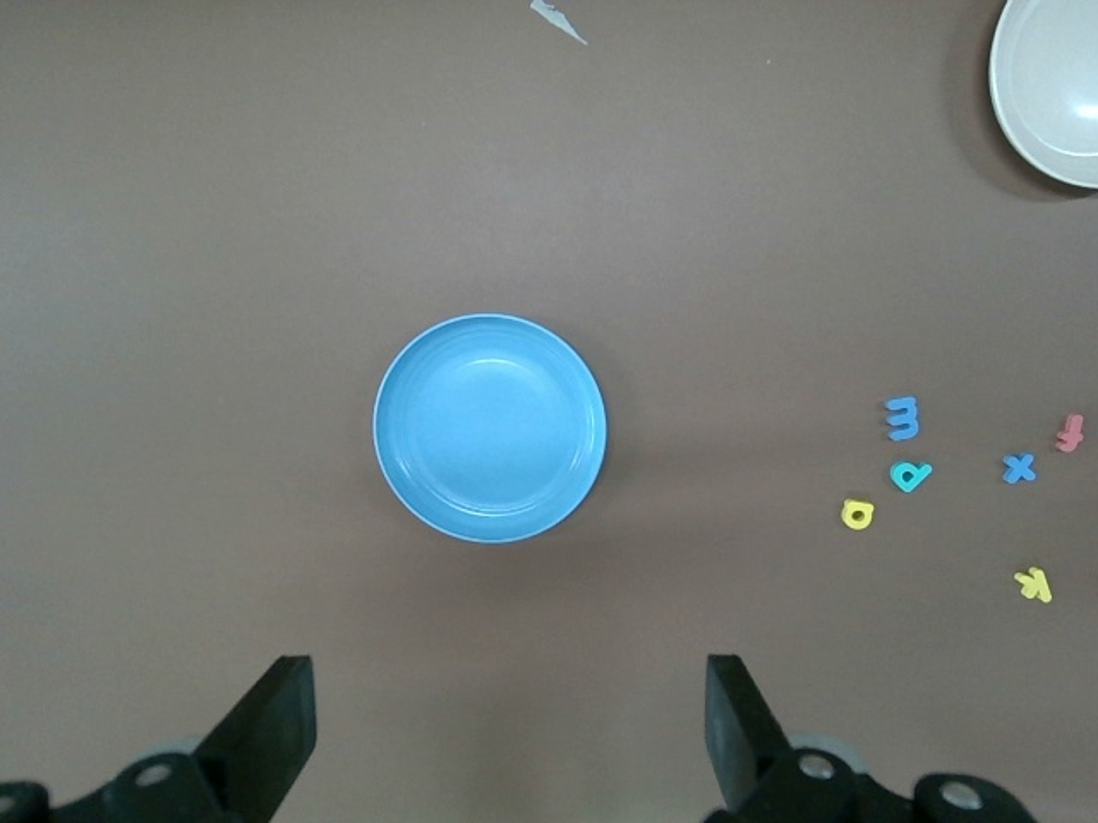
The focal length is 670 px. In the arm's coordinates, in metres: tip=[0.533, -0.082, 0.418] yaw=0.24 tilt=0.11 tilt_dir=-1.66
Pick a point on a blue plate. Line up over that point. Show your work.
Blue plate: pixel (489, 415)
Spot straight below the gripper: (559, 397)
Error right in the image ≈ -0.060 m
Error up in the image ≈ -0.015 m
Image right, in the arm's axes = (cos(yaw), sin(yaw)) = (cos(0.24), sin(0.24)) = (0.971, 0.238)
Image up, in the arm's axes = (-sin(yaw), cos(yaw)) = (-0.238, 0.971)
Move = error right · image right + error up · image up = -0.060 · (0.971, 0.238) + (-0.015) · (-0.238, 0.971) = (-0.055, -0.029) m
New position = tip + move = (0.533, -0.082) + (-0.055, -0.029) = (0.478, -0.111) m
Distance to move = √((-0.055)² + (-0.029)²) = 0.062 m
Lined up to begin with (within 0.02 m)? 0.062 ≥ 0.02, so no
